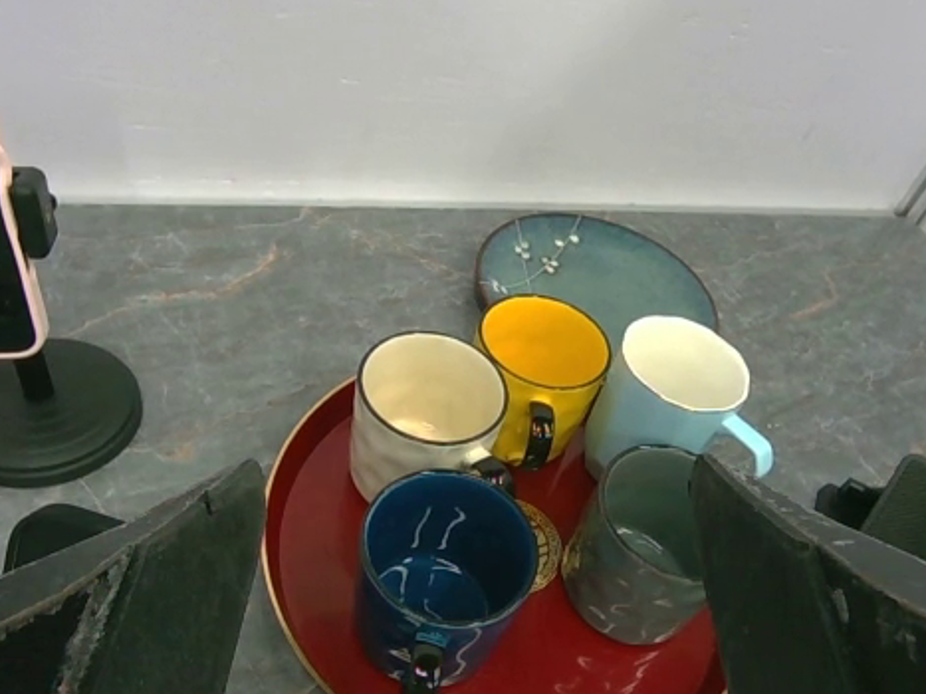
Is a rightward move in the image the correct choice for getting from the pale blue mug seen at x=679, y=381 to the dark blue mug seen at x=445, y=540?
No
Between the dark blue mug seen at x=445, y=540 and the pale blue mug seen at x=679, y=381, which has the smaller pixel column number, counting from the image's left edge: the pale blue mug seen at x=679, y=381 or the dark blue mug seen at x=445, y=540?
The dark blue mug
To centre the round stand seen at x=30, y=425 in the photo, should the camera be panned left or right?
Left
In pixel coordinates where y counts downward from the top row, which of the pale blue mug seen at x=679, y=381 or the dark blue mug seen at x=445, y=540 has the smaller y value?
The pale blue mug
